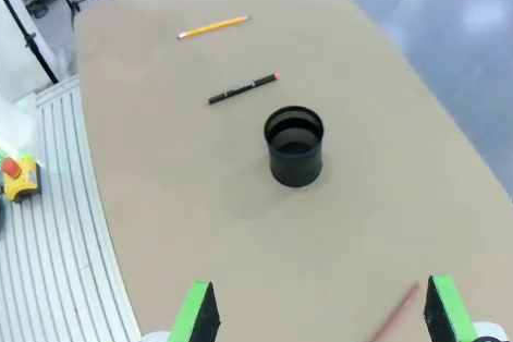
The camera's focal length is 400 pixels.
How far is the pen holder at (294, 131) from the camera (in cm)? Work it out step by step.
Physical span ≈ 12.1 cm
Edge pixels: (293, 106), (293, 186)
Span in the image = 186 - 106 = 80 px
Depth = focal length * physical span / span in the image = 400 * 12.1 / 80 = 60.5 cm
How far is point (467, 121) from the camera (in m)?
1.82
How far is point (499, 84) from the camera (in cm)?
193.8
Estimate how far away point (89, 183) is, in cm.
74.9
